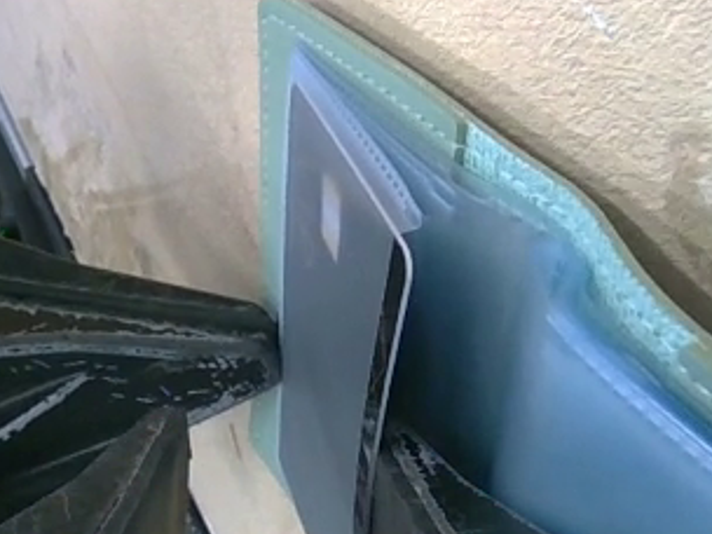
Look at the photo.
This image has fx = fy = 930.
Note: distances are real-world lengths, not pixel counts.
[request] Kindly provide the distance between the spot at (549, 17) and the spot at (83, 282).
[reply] That's roughly 9.9 cm.
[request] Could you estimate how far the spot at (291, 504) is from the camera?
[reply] Estimated at 20.5 cm.
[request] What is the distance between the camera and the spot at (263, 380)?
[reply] I'd say 18.0 cm.
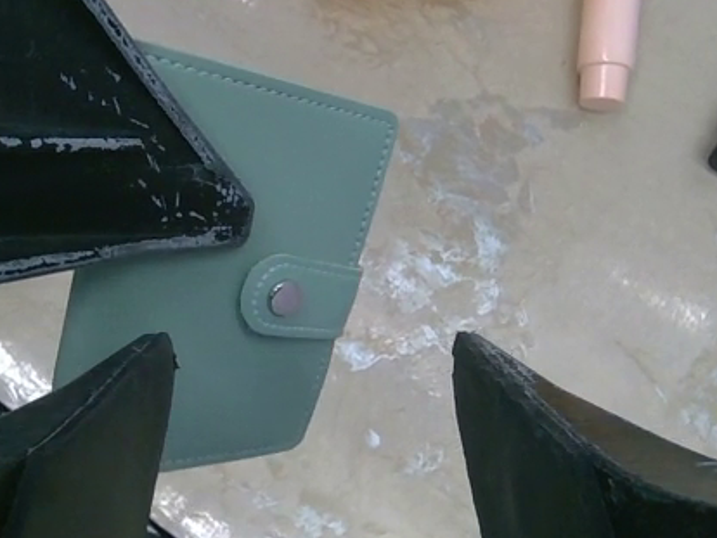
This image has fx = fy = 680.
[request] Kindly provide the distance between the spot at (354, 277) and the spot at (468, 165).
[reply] That's roughly 23.8 cm.
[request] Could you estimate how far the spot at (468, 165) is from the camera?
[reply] Estimated at 41.0 cm.
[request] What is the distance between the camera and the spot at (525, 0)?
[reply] I'd say 42.7 cm.
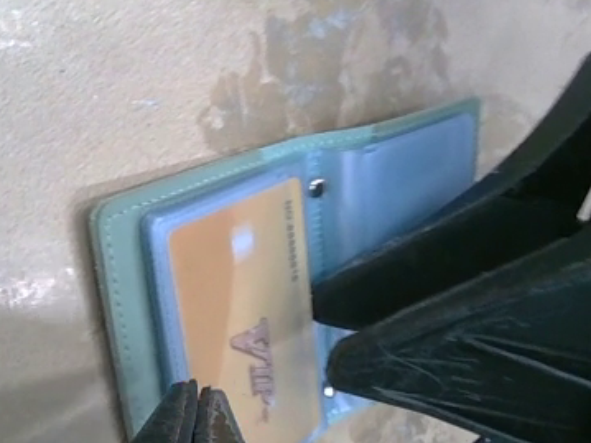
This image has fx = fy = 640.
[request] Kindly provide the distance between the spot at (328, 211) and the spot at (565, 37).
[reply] That's roughly 20.8 cm.
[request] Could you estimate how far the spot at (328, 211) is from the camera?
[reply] Estimated at 20.0 cm.
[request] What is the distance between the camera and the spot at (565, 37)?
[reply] I'd say 34.3 cm.
